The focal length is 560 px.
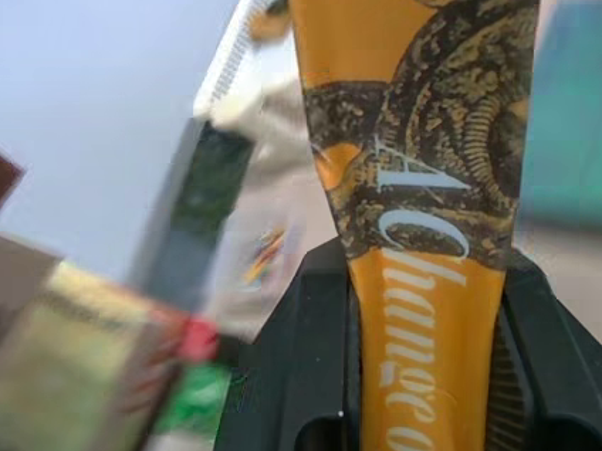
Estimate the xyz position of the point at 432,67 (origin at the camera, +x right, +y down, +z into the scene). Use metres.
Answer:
(0.014, -0.017, 0.059)

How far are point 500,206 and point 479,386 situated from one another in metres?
0.02

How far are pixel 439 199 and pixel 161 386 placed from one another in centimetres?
21.7

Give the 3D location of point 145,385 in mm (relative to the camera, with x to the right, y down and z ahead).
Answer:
(-63, 65, 236)

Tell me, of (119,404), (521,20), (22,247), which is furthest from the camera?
(119,404)

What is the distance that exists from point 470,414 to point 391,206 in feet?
0.08

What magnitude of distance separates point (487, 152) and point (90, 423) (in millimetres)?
202

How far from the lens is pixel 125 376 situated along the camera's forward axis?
219mm

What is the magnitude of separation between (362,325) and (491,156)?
0.080 ft

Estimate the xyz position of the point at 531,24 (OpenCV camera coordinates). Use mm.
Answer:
(25, -22, 58)

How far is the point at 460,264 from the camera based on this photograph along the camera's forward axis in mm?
63

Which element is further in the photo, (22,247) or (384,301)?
(22,247)

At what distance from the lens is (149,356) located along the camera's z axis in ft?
0.76

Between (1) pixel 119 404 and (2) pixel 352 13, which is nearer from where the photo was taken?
(2) pixel 352 13

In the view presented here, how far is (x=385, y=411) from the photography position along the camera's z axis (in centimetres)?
6.4

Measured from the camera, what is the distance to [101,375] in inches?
8.66

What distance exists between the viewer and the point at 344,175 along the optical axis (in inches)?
2.58

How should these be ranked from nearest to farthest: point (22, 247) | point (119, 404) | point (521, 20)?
point (521, 20) < point (22, 247) < point (119, 404)

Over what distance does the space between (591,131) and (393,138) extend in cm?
31.4

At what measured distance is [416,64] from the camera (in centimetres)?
6.0

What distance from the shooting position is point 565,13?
390 millimetres

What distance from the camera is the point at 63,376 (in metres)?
0.22
